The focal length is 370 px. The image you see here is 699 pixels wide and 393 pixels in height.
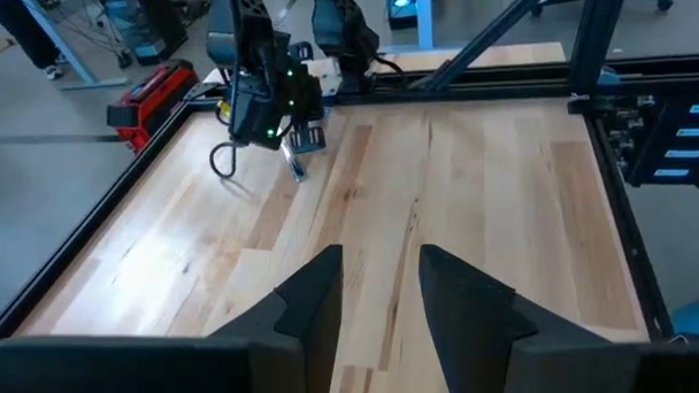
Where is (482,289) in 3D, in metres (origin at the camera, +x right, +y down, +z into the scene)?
(0.028, 0.019, 0.077)

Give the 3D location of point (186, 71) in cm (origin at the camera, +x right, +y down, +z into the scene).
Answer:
(-94.4, -72.5, 215.6)

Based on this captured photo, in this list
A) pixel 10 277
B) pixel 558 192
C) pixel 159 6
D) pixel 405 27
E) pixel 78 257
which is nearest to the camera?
pixel 558 192

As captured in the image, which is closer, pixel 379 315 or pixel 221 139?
pixel 379 315

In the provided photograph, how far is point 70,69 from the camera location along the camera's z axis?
3717 millimetres

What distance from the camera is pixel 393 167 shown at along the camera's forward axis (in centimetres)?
56.3

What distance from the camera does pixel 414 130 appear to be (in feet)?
2.016

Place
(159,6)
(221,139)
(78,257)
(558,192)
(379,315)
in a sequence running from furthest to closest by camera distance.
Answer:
(159,6) → (221,139) → (78,257) → (558,192) → (379,315)

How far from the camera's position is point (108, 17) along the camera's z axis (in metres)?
3.274

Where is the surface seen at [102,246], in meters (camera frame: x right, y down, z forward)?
(-0.384, 0.078, 0.575)

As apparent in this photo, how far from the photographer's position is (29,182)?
8.045 ft

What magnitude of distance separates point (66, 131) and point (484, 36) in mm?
3342

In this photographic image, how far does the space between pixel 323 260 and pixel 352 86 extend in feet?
2.031

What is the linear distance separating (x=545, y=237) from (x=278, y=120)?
14.50 inches

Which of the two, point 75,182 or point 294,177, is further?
point 75,182

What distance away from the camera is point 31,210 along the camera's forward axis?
2.218 metres

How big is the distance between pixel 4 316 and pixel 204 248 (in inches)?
10.79

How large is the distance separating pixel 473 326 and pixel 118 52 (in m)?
4.386

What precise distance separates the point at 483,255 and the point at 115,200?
0.602m

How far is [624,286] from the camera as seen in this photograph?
1.226ft

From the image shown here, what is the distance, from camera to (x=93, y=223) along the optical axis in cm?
60.4

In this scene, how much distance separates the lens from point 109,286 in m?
0.513

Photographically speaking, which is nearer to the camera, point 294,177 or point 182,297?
point 182,297
